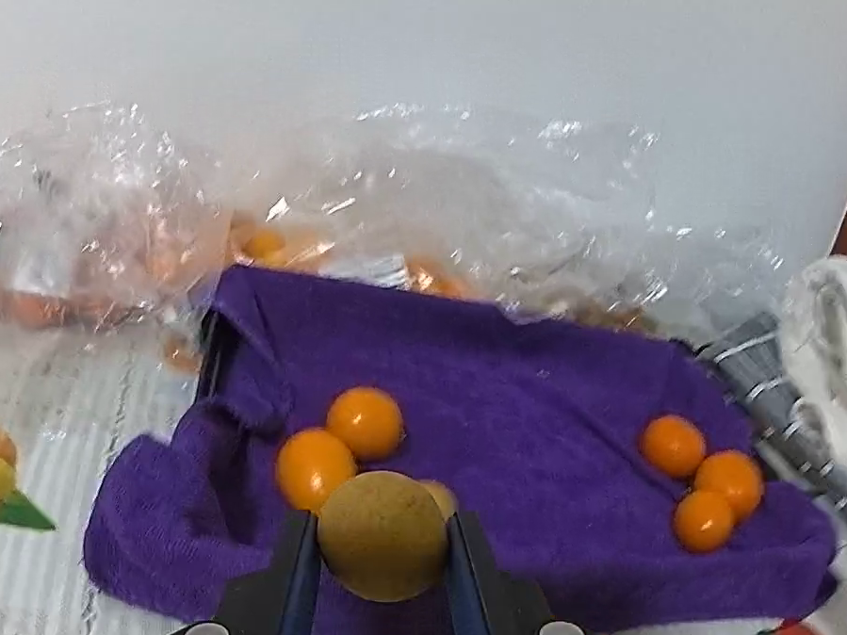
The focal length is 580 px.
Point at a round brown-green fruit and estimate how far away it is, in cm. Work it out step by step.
Position in the image: (382, 535)
Opposite edges: (382, 471), (382, 601)
Apparent size = 601 - 471 = 130 px
True size: about 2.7 cm
Depth = focal length * true size / apparent size = 580 * 2.7 / 130 = 12.0 cm
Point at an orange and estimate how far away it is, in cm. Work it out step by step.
Position in the image: (314, 464)
Opposite edges: (282, 494), (339, 440)
Apparent size = sqrt((339 - 282)^2 + (494 - 440)^2) = 79 px
True size: about 3.1 cm
Depth = focal length * true size / apparent size = 580 * 3.1 / 79 = 22.8 cm
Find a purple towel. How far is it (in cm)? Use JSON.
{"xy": [529, 421], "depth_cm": 32.7}
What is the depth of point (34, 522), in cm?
19.3
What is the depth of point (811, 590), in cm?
23.3
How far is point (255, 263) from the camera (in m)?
0.336
